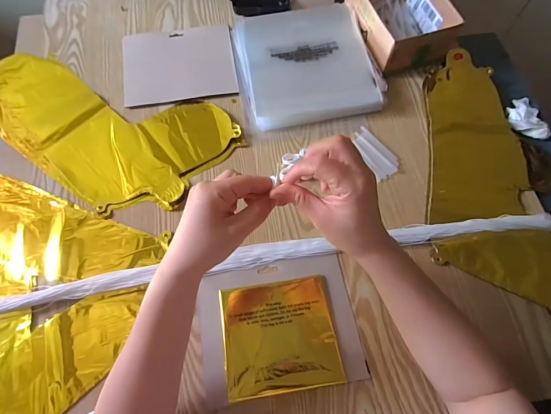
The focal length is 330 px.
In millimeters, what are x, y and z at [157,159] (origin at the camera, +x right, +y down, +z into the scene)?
(-184, -72, 518)

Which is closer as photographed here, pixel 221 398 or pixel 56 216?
pixel 221 398

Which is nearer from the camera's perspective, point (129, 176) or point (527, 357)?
point (527, 357)

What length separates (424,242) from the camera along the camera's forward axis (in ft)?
1.527

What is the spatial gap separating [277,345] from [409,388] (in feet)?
0.542

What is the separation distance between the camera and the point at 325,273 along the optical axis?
0.444 m

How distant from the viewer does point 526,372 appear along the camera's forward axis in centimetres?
39.5

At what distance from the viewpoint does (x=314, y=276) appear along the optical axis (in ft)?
1.421

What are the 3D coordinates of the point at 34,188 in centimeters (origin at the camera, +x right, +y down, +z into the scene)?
(-36.2, -2.6, 49.5)

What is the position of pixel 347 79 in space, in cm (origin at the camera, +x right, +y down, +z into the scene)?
(11.8, -20.9, 56.5)

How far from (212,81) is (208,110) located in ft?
0.239

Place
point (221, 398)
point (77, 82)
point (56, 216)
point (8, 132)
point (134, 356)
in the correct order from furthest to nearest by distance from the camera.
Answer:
point (77, 82), point (8, 132), point (56, 216), point (221, 398), point (134, 356)

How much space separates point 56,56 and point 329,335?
2.214 ft

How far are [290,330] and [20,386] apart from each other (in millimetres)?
331

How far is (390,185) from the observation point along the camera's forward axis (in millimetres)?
509

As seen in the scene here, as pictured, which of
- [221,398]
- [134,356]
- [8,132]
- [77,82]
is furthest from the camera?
[77,82]

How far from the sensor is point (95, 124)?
0.554 m

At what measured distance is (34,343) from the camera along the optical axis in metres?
0.401

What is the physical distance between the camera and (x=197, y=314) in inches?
16.45

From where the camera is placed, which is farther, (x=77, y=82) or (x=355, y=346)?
(x=77, y=82)

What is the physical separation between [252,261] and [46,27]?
2.015 feet

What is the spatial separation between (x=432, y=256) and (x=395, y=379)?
0.172 m

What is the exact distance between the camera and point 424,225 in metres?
0.461
